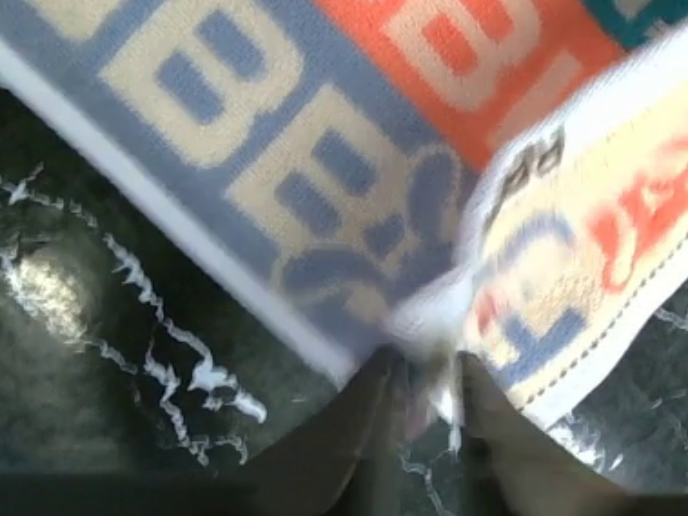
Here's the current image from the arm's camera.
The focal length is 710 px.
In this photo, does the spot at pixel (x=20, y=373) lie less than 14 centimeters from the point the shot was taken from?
No
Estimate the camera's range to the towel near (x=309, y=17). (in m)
Approx. 0.190 meters
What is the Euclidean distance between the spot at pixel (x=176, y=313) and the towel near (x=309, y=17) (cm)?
Approx. 8.8 centimeters
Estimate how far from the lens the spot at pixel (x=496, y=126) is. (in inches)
Approx. 8.3 inches
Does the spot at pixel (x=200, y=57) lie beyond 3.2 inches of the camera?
Yes
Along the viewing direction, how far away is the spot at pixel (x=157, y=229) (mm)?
Approx. 199 millimeters
